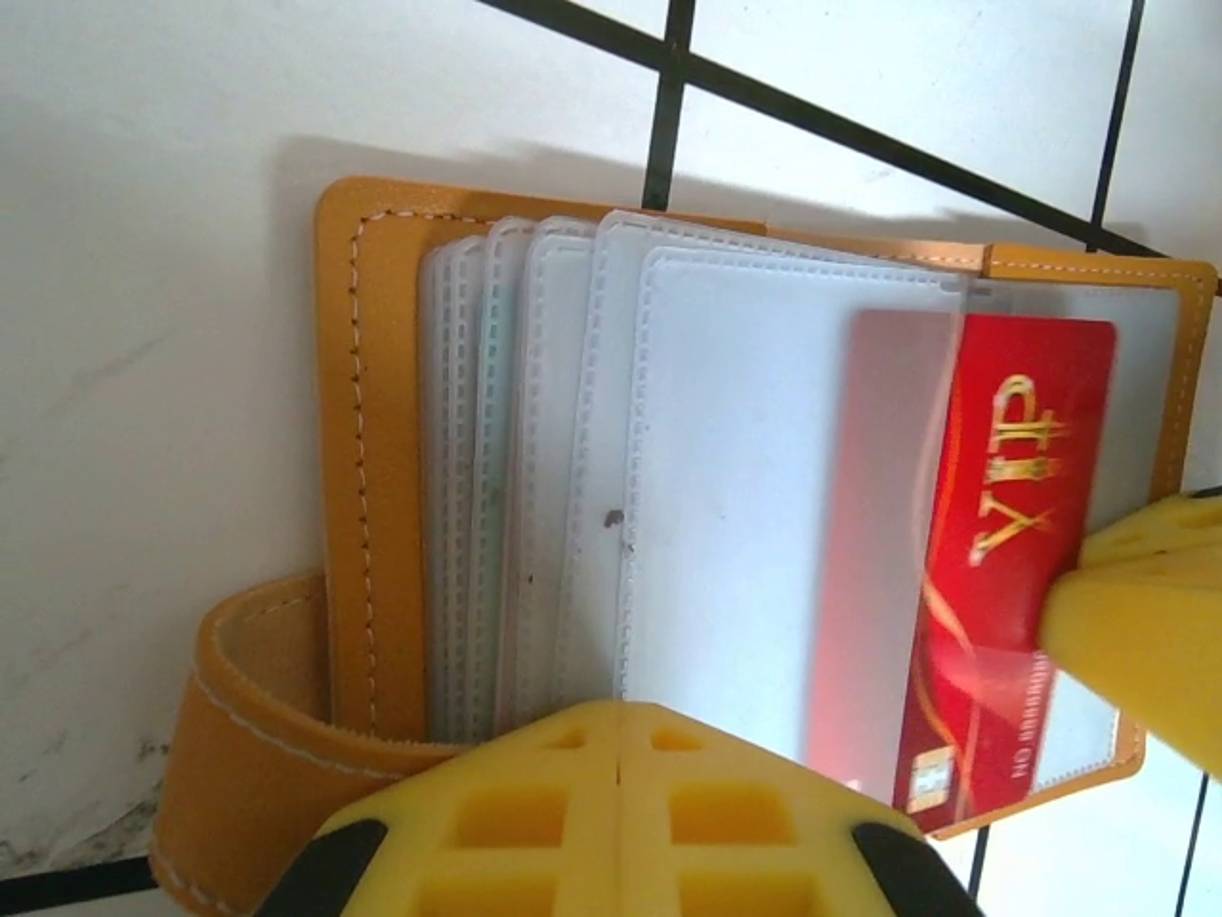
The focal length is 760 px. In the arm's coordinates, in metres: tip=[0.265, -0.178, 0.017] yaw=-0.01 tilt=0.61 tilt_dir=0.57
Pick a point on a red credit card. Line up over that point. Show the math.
Red credit card: pixel (1028, 392)
Spot straight below the gripper: (578, 704)
Error right in the picture ~ 0.072 m
Error up in the picture ~ 0.042 m
Picture right, in the arm's axes = (cos(yaw), sin(yaw)) = (cos(-0.01), sin(-0.01)) = (1.000, -0.010)
Picture up, in the arm's axes = (-sin(yaw), cos(yaw)) = (0.010, 1.000)
Move = error right * picture right + error up * picture up = 0.072 * (1.000, -0.010) + 0.042 * (0.010, 1.000) = (0.072, 0.041) m
Goal = tip + move = (0.265, -0.178) + (0.072, 0.041) = (0.337, -0.137) m
Distance to move = sqrt(0.072**2 + 0.041**2) = 0.083 m
Lined up before moving (within 0.02 m)? 0.083 >= 0.02, so no
